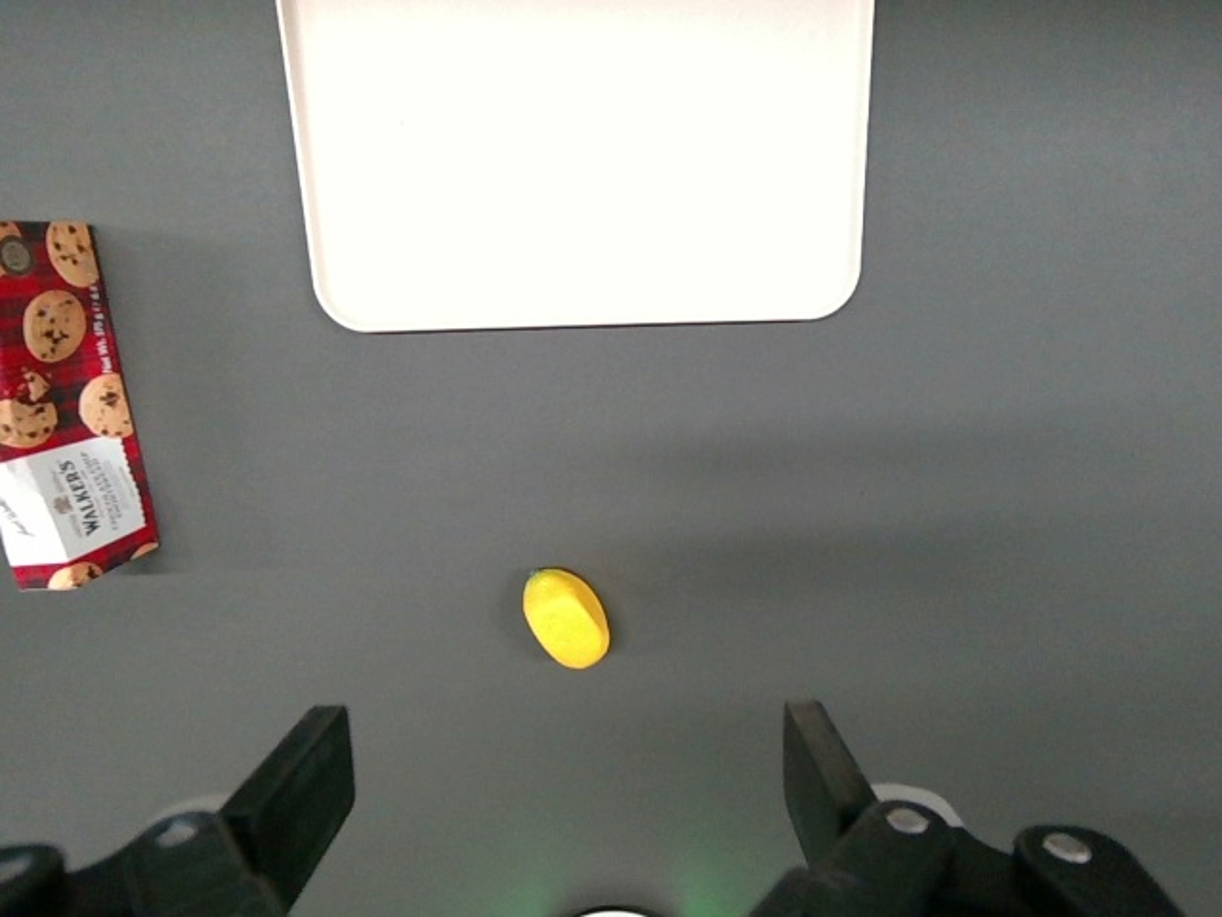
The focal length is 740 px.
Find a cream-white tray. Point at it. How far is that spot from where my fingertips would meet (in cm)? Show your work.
Where the fingertips would meet: at (561, 706), depth ≈ 16.3 cm
Cream-white tray: at (573, 165), depth ≈ 49.5 cm
Ahead = object depth − fingertip depth = 49.5 − 16.3 = 33.2 cm
Right of the fingertips ≈ -1.6 cm
Down from the fingertips ≈ -25.6 cm
Distance = √(ahead² + right² + down²) = √(33.2² + (-1.6)² + (-25.6)²) = 42.0 cm
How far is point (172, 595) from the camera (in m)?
0.57
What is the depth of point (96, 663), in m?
0.58
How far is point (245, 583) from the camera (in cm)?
56.8
